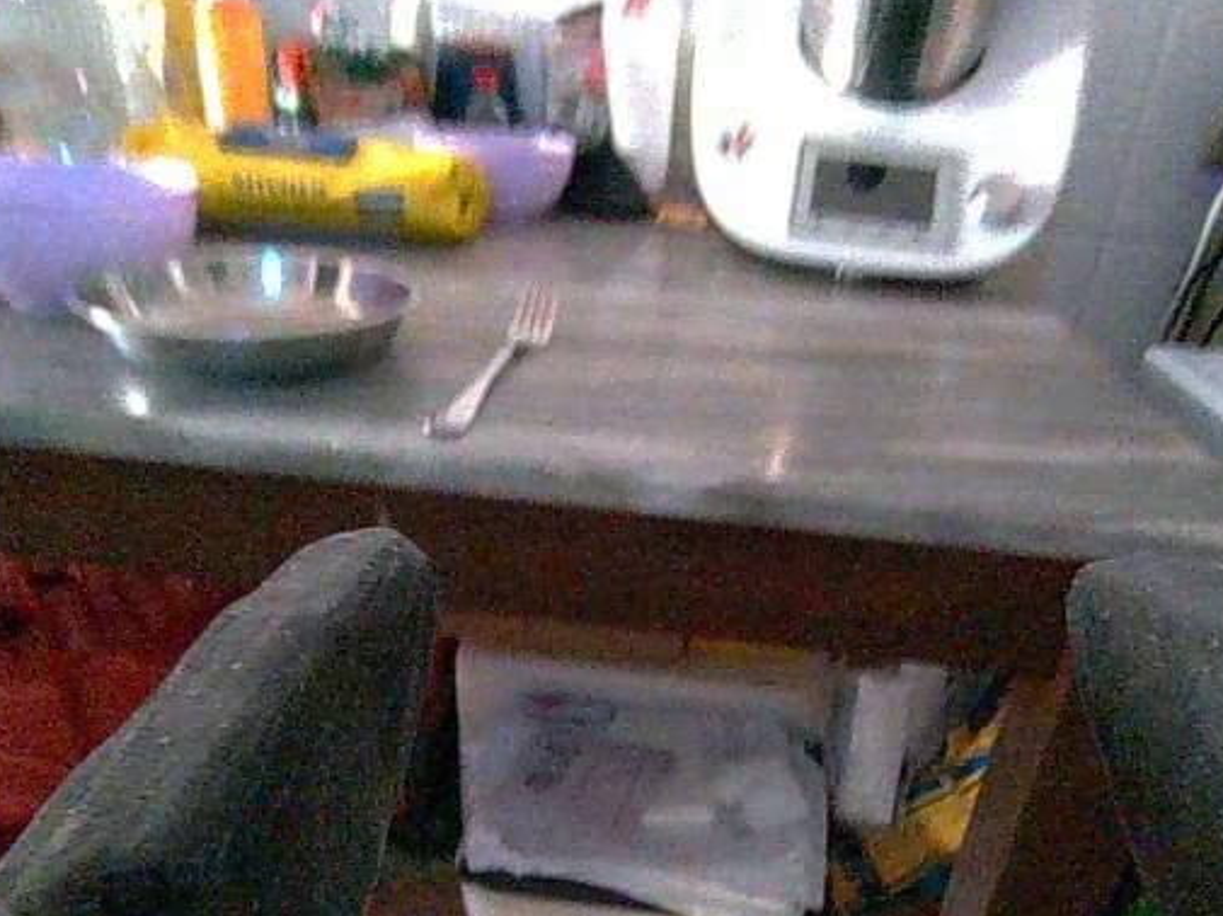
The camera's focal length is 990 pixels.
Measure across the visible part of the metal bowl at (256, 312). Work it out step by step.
Real size: about 14.6 cm
Endpoints: (76, 312), (405, 312)
Size in pixels = 405 - 76 = 329 px
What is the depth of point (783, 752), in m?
0.960
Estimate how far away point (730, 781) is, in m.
0.917
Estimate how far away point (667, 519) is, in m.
0.410
